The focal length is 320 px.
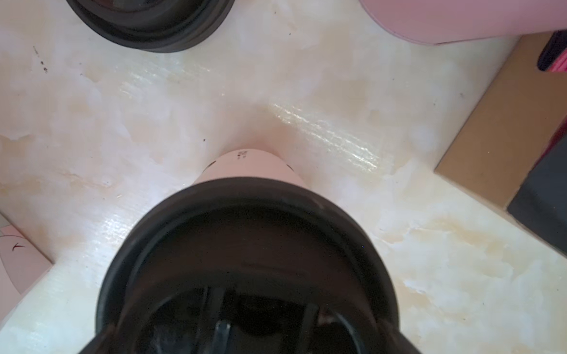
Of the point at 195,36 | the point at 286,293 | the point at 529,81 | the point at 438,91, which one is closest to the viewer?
the point at 286,293

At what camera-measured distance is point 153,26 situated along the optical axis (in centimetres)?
13.6

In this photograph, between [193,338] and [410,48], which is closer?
[193,338]

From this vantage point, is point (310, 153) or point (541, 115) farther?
point (310, 153)

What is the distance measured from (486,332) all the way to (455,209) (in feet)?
0.299

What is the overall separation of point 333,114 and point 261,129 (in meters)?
0.043

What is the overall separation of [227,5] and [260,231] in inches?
4.70

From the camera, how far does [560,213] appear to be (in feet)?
0.575

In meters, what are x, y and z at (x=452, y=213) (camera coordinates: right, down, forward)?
(0.104, 0.020, 0.220)

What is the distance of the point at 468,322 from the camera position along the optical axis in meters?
0.245

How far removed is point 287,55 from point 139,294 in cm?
14.4

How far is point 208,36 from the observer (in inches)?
6.69

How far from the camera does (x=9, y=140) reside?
177mm

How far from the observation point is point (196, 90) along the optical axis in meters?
0.181

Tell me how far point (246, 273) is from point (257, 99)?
129 millimetres

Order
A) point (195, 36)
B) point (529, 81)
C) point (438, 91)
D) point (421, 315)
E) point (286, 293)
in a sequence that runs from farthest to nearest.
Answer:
point (421, 315) → point (438, 91) → point (529, 81) → point (195, 36) → point (286, 293)

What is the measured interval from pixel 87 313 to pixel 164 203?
18.2 centimetres

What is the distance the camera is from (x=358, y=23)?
0.181m

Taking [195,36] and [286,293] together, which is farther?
[195,36]

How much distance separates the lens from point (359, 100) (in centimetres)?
19.3

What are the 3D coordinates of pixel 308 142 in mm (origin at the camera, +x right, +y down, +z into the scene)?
(14, -20, 197)

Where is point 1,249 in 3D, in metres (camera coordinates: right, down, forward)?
(-0.167, 0.040, 0.175)

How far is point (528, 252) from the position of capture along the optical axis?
9.18 inches
